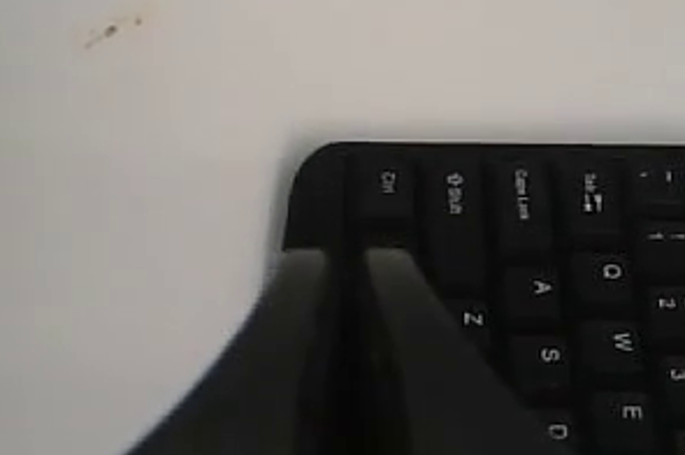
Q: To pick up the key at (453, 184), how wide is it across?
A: 1.6 cm.
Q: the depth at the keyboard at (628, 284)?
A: 30.2 cm.
